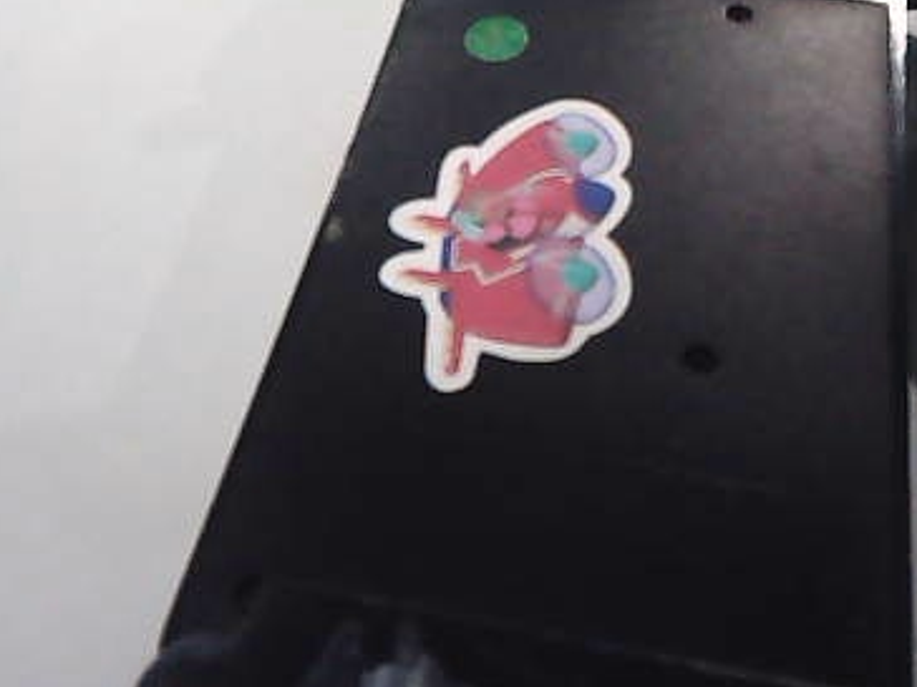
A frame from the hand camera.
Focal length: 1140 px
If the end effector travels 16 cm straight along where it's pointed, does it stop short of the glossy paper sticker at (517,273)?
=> no
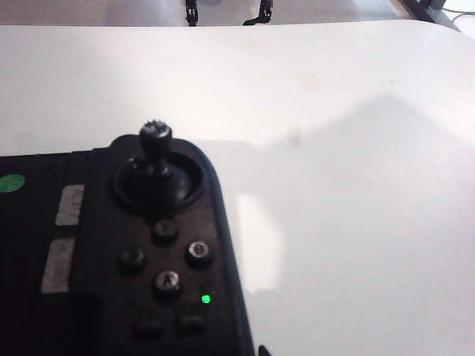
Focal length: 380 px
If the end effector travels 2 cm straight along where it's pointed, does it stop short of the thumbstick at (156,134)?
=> yes
